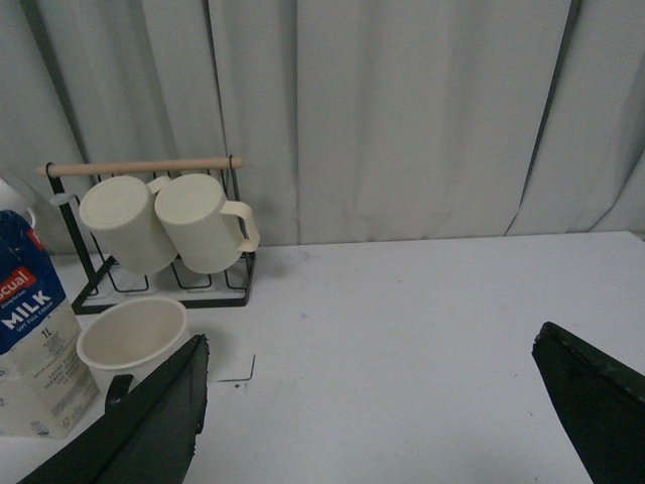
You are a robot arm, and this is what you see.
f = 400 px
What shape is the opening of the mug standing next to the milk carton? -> The mug's opening is round.
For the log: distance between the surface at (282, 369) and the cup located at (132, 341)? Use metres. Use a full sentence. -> The actual distance between the surface at (282, 369) and the cup located at (132, 341) is close to 0.157 m.
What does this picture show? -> A robot's or hand-held gripper's dark jaws reach over a white table holding a milk carton, a cream mug and a rack with two more cream mugs, in front of a pale grey curtain.
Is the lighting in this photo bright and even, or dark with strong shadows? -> Bright and even
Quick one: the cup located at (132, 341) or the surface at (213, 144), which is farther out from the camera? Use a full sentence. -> Depth comparison of the surface at (213, 144) and the cup located at (132, 341): the farther is the surface at (213, 144).
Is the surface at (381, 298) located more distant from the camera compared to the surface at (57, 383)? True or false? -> true
